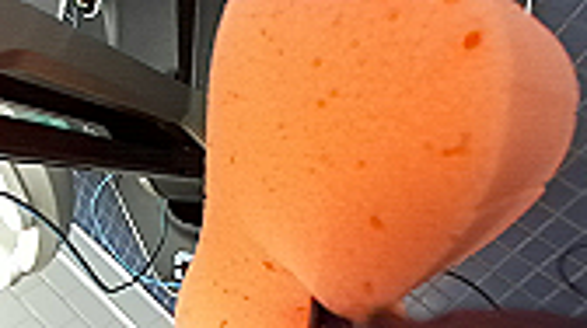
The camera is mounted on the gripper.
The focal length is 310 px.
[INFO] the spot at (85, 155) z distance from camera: 7 in.
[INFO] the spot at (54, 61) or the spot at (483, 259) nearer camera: The spot at (54, 61).
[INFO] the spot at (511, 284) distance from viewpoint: 24 in.
